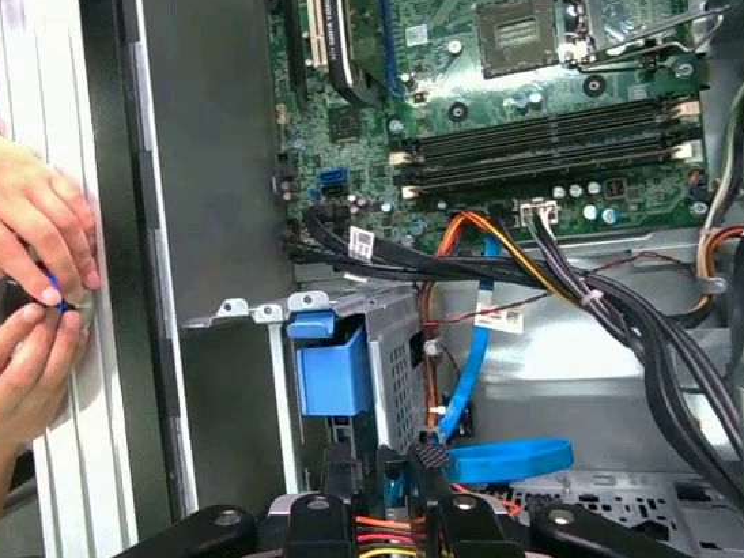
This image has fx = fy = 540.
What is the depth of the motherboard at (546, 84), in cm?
31.6
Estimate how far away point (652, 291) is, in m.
0.297
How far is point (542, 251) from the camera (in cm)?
26.4
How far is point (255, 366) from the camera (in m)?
0.312
